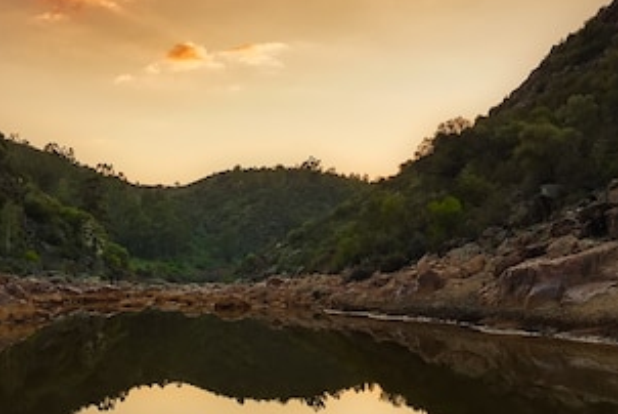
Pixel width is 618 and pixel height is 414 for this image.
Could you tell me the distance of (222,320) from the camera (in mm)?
44438

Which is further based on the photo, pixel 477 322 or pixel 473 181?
pixel 473 181

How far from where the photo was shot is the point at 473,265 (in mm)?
40114

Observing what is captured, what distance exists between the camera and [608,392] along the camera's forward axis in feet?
55.6

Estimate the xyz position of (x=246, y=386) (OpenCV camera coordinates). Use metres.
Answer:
(-1.73, 4.91, 21.03)

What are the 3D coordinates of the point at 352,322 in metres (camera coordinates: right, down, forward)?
(2.22, 5.99, 40.23)

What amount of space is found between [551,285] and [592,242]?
4.73 meters

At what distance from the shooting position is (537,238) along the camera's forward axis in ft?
127

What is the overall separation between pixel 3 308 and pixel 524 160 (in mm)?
34859

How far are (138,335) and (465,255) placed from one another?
64.3ft

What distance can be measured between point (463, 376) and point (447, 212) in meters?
35.2

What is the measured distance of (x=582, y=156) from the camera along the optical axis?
162 ft

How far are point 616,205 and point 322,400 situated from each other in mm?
22697

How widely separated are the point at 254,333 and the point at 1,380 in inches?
675

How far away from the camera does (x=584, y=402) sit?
52.9 feet

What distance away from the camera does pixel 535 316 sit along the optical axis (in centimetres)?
2976

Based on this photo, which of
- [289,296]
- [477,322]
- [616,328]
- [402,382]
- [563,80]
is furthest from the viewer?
[563,80]

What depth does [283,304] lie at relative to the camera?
55.9 m

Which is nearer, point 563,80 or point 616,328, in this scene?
point 616,328

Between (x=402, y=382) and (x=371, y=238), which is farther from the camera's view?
(x=371, y=238)

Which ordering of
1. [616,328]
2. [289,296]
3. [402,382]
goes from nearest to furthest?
[402,382]
[616,328]
[289,296]

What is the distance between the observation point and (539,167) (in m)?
52.3

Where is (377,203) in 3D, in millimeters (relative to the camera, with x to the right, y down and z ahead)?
(6710, -270, 78172)
